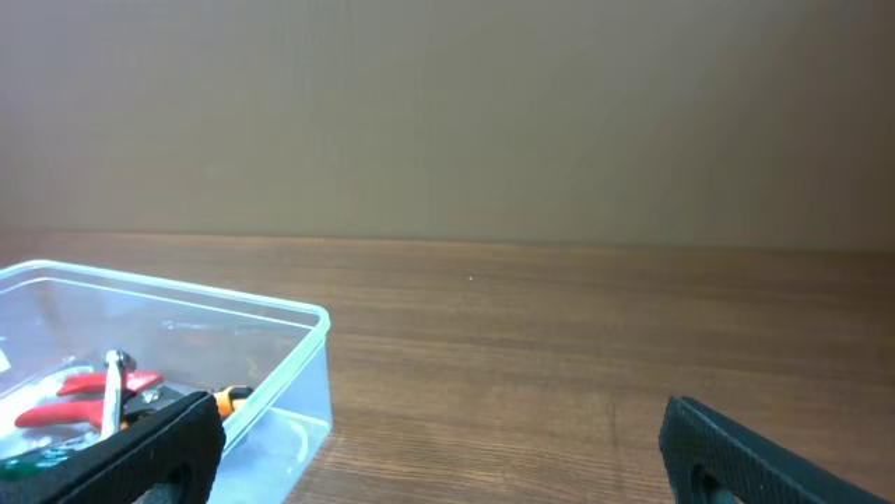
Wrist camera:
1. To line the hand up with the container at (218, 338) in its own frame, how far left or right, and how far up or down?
It's 19.1 cm left and 15.4 cm down.
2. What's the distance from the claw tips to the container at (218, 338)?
That's about 34.6 cm.
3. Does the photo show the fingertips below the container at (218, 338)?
Yes.
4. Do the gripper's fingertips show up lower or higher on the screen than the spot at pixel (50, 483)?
In the picture, the gripper's fingertips appear higher than the spot at pixel (50, 483).
